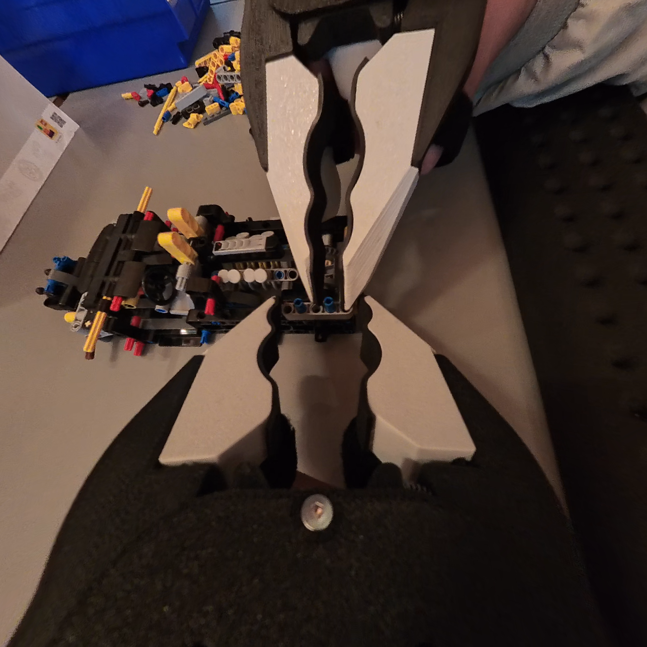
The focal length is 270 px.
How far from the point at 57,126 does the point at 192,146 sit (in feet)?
0.593

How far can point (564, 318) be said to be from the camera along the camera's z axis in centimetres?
13.8

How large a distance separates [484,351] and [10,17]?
0.588 m

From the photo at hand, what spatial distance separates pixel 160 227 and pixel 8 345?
0.530 ft

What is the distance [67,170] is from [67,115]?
8.6cm

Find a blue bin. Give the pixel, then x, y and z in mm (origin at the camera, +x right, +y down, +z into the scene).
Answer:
[87, 35], at (-278, -339, 320)

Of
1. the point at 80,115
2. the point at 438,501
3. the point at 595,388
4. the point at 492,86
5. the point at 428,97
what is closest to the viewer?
the point at 438,501

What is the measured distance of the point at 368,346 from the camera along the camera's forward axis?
10.6 cm

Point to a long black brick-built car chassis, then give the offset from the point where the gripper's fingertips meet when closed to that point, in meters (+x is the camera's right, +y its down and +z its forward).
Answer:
[147,273], offset (-0.103, -0.015, 0.006)

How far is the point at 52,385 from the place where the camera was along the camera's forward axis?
0.622 feet

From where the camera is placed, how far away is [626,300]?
134mm

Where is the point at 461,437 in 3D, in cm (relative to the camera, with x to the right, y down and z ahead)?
(3.4, 2.8, 6.7)

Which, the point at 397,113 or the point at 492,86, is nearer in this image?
the point at 397,113

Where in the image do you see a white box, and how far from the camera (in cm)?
(28, 157), 28.5 cm

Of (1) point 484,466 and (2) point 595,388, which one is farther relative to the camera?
(2) point 595,388

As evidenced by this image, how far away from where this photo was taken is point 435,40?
0.293 feet

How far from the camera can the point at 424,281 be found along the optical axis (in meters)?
0.178

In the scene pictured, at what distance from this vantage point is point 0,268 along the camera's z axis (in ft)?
0.817

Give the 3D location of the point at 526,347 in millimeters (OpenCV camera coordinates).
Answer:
(114, 14, 152)

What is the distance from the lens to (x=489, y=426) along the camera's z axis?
70 mm

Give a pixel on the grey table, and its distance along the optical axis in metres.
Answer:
[70, 402], 0.182 metres
